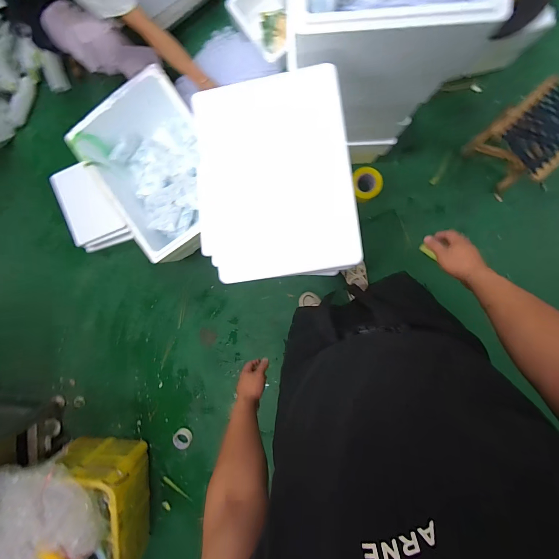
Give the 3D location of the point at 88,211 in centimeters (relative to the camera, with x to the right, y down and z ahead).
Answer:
(-86.6, -30.8, 135.0)

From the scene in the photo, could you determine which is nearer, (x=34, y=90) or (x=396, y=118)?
(x=396, y=118)

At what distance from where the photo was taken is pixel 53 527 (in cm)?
111.7

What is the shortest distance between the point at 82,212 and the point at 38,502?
116.5 cm

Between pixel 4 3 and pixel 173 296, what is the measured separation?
1189mm

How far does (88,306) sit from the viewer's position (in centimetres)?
150.8

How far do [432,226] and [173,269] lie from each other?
1.271 m

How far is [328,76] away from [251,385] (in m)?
0.612

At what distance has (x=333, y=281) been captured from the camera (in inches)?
52.80

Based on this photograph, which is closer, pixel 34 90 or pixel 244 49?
pixel 244 49

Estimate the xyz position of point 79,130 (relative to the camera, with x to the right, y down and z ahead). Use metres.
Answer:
(-0.760, -0.568, 1.133)

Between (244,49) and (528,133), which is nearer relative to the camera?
(528,133)

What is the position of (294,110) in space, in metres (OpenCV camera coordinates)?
(0.027, -0.295, 0.520)

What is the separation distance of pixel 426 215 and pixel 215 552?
1462mm

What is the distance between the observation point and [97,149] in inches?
46.98

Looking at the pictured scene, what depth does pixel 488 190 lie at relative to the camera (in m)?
1.317

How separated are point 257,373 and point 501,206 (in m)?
1.328

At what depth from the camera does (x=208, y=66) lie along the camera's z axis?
1.248 meters

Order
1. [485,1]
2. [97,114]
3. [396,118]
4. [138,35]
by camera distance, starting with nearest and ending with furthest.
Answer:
[485,1] → [396,118] → [138,35] → [97,114]

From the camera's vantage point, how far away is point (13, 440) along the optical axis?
131.3 centimetres

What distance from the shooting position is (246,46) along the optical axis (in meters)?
1.293

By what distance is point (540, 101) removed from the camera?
107.9 centimetres

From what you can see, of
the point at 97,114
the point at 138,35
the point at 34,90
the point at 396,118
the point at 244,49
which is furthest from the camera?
the point at 34,90
